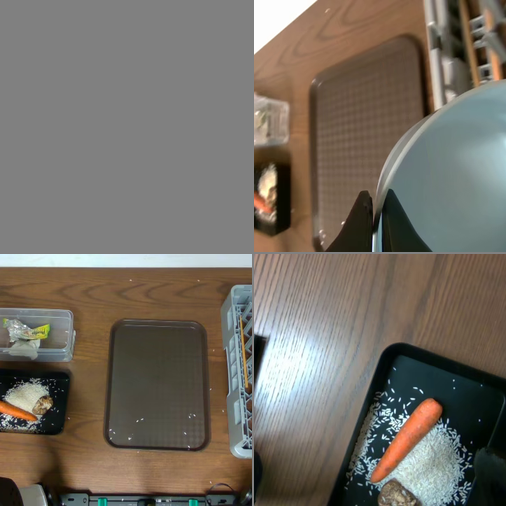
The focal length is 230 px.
closest to fingertips? the carrot seen at (407, 437) / the black tray seen at (450, 383)
Answer in a sentence. It's the carrot.
